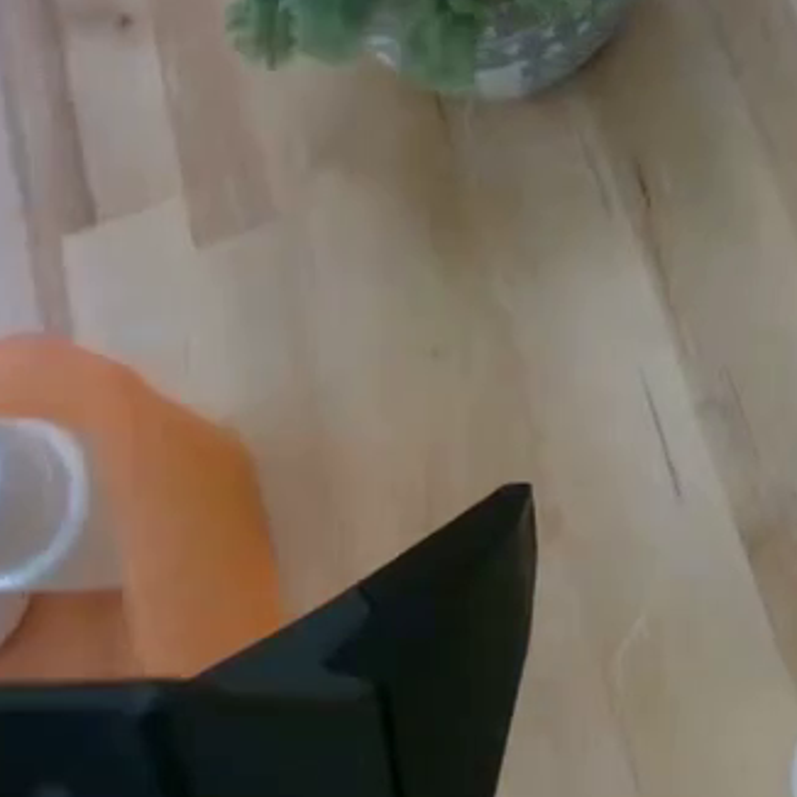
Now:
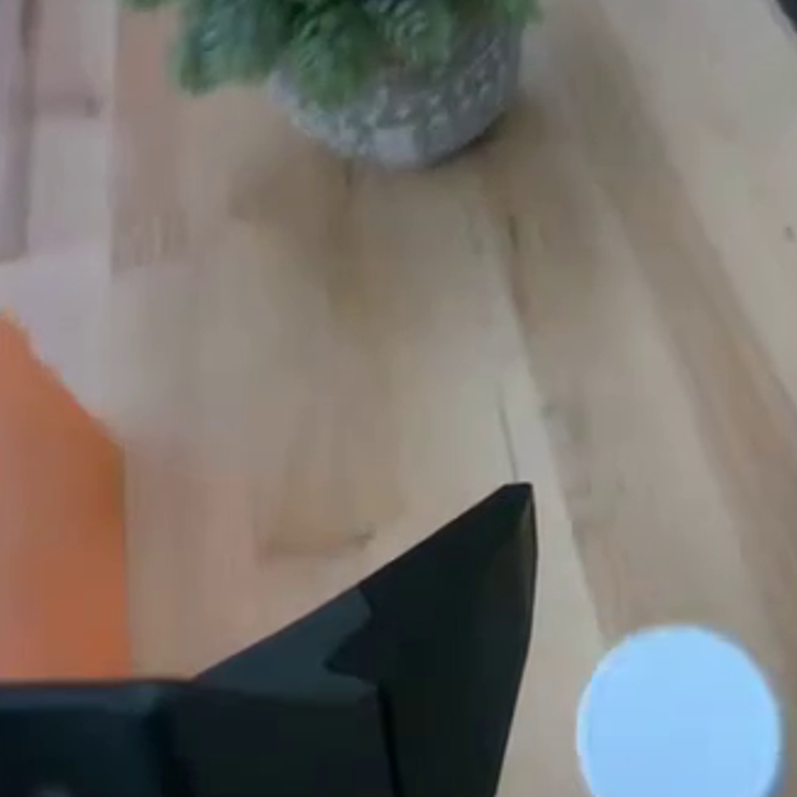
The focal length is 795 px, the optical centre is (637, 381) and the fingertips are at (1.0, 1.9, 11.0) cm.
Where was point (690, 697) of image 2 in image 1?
out of view
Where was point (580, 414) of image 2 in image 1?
[739, 409]
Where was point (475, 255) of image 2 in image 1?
[603, 209]
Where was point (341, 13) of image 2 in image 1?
out of view
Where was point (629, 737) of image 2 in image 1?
out of view
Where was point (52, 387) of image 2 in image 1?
[176, 418]
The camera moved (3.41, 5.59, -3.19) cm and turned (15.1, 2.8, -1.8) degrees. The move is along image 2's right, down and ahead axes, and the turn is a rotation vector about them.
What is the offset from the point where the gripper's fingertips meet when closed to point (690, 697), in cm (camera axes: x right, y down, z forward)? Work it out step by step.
In image 1: out of view, so can't triangulate
Depth by eye ≈ 13.9 cm
Right of the camera = (x - centre x) * depth / focal length = (690 - 637) * 13.9 / 795 = 0.9 cm
Down from the camera = (y - centre y) * depth / focal length = (697 - 381) * 13.9 / 795 = 5.5 cm
From the fingertips = (right, down, depth) - fingertips = (0.9, 5.5, 13.9) - (1.0, 1.9, 11.0) = (-0.1, 3.6, 2.9) cm
Between the fingers? no
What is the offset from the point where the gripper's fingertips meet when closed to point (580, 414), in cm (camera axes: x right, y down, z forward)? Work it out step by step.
In image 1: (739, 409)
Lens distortion: small
Without the rotation = (739, 409) rotated by (-15.1, -2.8, 1.8) degrees = (699, 628)
Disparity in y = 628 - 414 = 214 px
Pixels from centre = 628 - 381 = 247 px
Depth = (focal length * move down - pixels from centre * move ahead) / disparity = (795 * 5.59 - 247 * (-3.19)) / 214 = (4444.05 - (-787.93)) / 214 = 5231.98 / 214 = 24.4 cm
Right of the camera = (x - centre x) * depth / focal length = (580 - 637) * 24.4 / 795 = -1.7 cm
Down from the camera = (y - centre y) * depth / focal length = (414 - 381) * 24.4 / 795 = 1.0 cm
From the fingertips = (right, down, depth) - fingertips = (-1.7, 1.0, 24.4) - (1.0, 1.9, 11.0) = (-2.7, -0.9, 13.4) cm
Between the fingers? no
